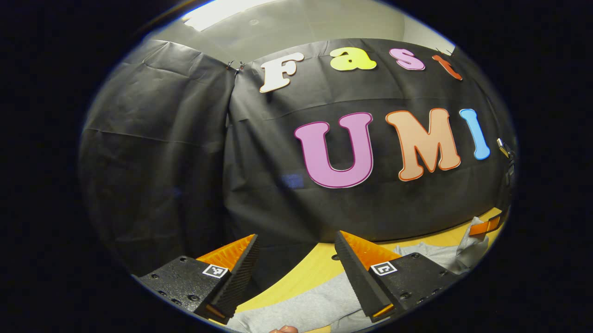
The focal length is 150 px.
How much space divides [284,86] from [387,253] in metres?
0.825

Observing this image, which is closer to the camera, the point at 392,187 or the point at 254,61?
the point at 392,187

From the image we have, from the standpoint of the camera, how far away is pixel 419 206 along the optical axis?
0.444 meters

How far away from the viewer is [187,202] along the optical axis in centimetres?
46.4

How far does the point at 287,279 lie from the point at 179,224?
462 mm

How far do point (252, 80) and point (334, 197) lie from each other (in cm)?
90.3

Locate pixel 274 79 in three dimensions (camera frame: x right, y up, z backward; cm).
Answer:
(-12.5, 58.2, -68.8)

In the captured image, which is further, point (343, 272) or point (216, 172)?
point (216, 172)

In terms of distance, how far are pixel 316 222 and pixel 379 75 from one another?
0.844 m

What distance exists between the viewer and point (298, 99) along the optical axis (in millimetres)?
632

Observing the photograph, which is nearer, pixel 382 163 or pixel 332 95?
pixel 382 163

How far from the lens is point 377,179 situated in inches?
20.23

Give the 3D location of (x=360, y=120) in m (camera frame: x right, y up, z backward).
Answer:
(0.245, 0.213, -0.498)

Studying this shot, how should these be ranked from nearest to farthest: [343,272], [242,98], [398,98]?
1. [343,272]
2. [398,98]
3. [242,98]

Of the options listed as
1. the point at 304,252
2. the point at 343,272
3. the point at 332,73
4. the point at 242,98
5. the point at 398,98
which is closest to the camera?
the point at 343,272

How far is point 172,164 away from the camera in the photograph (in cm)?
41.5

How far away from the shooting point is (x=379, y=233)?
523mm

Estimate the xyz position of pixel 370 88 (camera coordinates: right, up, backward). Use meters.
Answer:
(0.327, 0.409, -0.500)

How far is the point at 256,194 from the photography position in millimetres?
700

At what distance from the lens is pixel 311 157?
2.016 feet

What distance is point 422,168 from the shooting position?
425mm

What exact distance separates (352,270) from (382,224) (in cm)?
57.3

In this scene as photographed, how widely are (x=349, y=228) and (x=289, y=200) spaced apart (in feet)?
1.014
